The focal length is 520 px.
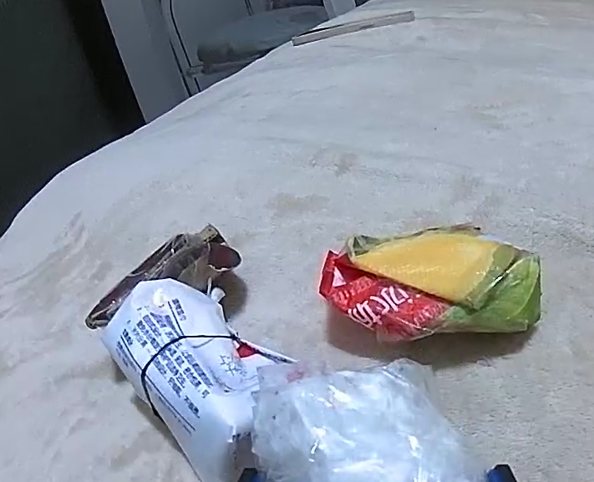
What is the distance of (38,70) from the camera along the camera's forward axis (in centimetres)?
133.7

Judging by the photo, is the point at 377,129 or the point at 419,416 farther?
the point at 377,129

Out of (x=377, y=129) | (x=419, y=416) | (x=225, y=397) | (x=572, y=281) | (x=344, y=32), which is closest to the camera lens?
(x=419, y=416)

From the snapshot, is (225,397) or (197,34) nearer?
(225,397)

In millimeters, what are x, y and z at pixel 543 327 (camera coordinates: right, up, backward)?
(78, -25, -149)

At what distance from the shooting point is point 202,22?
1445 mm

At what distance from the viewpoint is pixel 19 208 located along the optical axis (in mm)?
1368

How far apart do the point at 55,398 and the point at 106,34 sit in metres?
1.585

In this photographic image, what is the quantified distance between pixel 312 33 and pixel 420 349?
531 mm

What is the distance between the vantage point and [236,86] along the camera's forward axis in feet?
1.565

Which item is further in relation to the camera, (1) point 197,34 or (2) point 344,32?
(1) point 197,34

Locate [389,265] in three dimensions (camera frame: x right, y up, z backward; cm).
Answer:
(2.9, -0.7, -16.1)

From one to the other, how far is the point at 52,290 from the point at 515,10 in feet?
1.941

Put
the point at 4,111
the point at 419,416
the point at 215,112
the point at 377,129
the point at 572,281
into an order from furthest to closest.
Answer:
1. the point at 4,111
2. the point at 215,112
3. the point at 377,129
4. the point at 572,281
5. the point at 419,416

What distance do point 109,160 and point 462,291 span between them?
1.089ft

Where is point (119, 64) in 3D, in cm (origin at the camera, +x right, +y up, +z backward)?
(-58.8, 59.8, -155.7)

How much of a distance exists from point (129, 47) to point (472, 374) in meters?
1.692

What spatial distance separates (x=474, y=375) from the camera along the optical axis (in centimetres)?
14.3

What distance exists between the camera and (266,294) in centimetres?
20.1

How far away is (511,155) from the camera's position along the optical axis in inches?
9.26

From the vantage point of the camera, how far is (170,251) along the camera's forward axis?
0.651 feet

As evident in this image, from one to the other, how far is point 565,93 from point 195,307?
27.5 centimetres

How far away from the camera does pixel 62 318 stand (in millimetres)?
240
